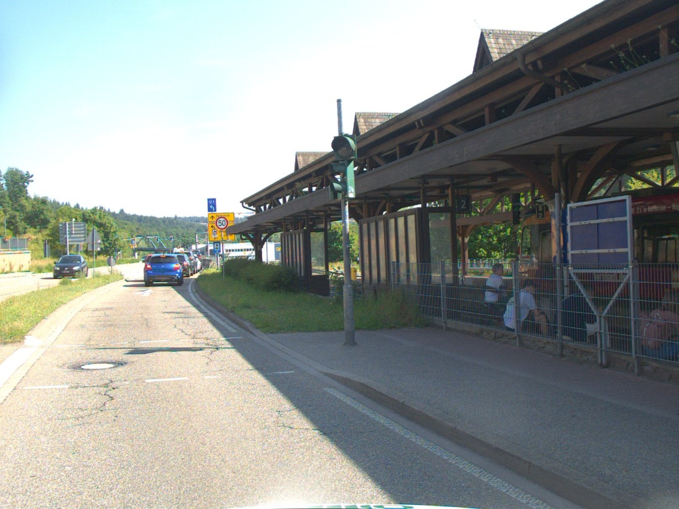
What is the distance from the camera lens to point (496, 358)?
374 inches

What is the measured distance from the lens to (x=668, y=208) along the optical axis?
20.1m

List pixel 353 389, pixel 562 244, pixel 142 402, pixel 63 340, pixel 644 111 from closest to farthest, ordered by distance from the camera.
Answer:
pixel 142 402, pixel 353 389, pixel 644 111, pixel 562 244, pixel 63 340

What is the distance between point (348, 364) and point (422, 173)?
5102 mm

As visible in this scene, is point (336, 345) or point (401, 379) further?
point (336, 345)

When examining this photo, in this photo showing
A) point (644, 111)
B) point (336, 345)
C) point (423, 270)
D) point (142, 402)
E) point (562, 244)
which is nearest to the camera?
point (142, 402)

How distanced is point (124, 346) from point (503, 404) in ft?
23.4

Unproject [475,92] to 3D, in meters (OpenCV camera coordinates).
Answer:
(3.17, -3.61, 16.05)

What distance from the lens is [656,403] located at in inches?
262

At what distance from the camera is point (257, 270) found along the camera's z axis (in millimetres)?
26270

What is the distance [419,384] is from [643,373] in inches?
104

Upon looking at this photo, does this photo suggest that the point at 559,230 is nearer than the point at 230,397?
No

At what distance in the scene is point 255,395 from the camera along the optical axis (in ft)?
24.2

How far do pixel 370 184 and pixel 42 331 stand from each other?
25.1 feet

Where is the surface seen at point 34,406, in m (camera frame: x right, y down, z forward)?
(-3.15, 1.50, 7.00)

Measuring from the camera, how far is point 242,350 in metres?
10.9

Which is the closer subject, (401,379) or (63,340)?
(401,379)

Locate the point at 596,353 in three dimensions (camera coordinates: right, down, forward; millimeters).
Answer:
(3321, 1222, 8960)

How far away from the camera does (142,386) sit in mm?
8012

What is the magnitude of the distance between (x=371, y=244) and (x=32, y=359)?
9.53 metres

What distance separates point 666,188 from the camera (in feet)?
70.4

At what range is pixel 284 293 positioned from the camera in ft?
71.8

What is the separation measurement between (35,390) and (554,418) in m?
5.70
